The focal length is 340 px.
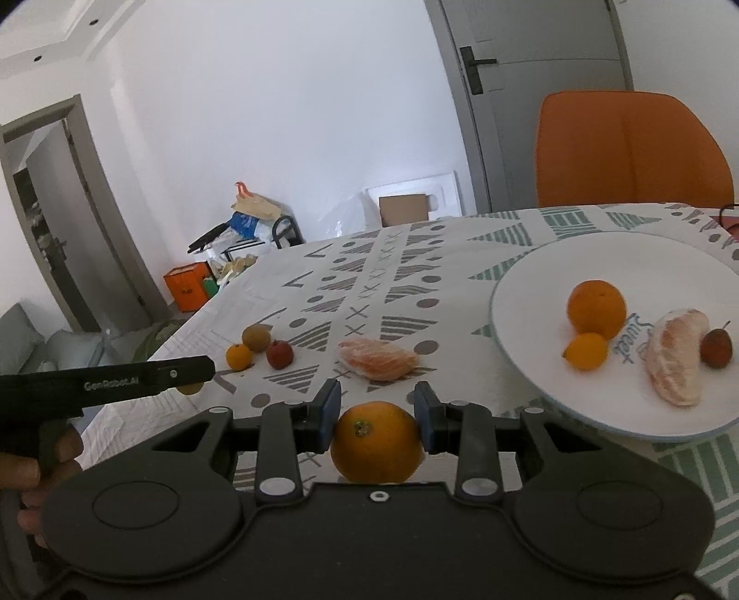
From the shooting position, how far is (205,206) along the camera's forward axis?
2.037 m

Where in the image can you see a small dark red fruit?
(715, 347)

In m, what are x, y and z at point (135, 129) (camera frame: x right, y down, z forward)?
(-1.793, -1.290, 1.808)

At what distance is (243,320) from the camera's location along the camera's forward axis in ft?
1.262

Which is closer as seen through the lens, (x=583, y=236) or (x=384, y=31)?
(x=583, y=236)

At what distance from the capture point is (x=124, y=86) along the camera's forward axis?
63.55 inches

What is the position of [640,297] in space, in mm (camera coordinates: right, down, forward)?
(204, -7, 215)

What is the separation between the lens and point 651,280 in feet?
0.702

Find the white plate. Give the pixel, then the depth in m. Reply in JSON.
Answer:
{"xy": [531, 296], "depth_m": 0.233}

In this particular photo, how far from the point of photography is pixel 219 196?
6.474 ft

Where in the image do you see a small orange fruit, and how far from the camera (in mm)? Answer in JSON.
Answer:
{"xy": [585, 351], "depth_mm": 179}

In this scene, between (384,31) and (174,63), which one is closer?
(384,31)

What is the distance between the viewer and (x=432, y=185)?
1.602m

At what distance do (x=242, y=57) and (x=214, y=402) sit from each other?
1.967 m

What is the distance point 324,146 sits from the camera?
164.7 centimetres

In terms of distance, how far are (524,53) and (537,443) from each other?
1.675 metres

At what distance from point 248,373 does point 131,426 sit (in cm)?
14.7

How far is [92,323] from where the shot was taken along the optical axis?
2.349 meters

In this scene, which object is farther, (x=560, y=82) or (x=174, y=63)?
(x=174, y=63)

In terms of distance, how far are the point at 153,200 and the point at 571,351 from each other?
2.786 m
